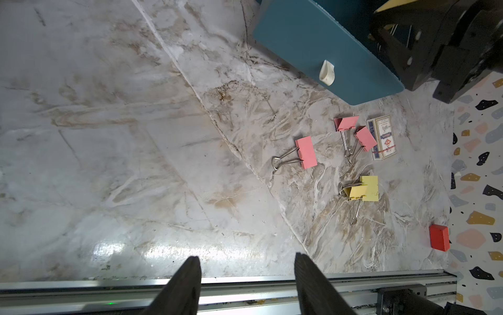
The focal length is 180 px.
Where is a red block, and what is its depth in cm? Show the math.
Location: (438, 237)
Endpoints: (438, 225), (440, 250)
Size in pixels = sqrt((440 - 438)^2 + (250 - 225)^2) = 25 px
True size ≈ 6.5 cm
Depth = focal length * true size / size in pixels = 180 * 6.5 / 25 = 46.8 cm
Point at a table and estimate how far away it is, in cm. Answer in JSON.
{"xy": [108, 136], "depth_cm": 20.4}
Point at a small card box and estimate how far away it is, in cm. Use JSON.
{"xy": [381, 136], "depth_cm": 38.7}
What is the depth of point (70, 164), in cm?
19.0
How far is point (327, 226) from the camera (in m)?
0.339
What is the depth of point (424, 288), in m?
0.452
